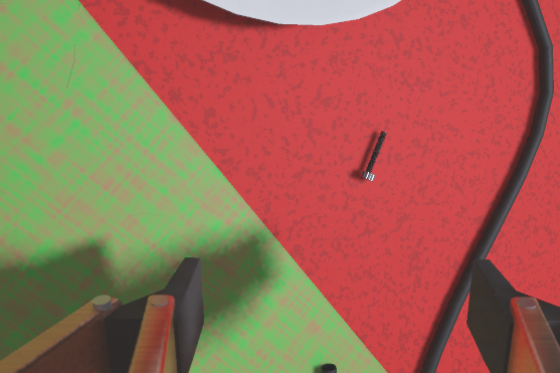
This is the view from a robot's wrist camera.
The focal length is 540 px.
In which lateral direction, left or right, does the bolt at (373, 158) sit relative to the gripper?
right
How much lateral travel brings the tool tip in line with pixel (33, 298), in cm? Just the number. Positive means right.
-10.4
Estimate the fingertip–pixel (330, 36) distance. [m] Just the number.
0.107
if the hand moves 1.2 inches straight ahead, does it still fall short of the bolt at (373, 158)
yes
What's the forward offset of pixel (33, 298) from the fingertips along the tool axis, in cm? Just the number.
1.4
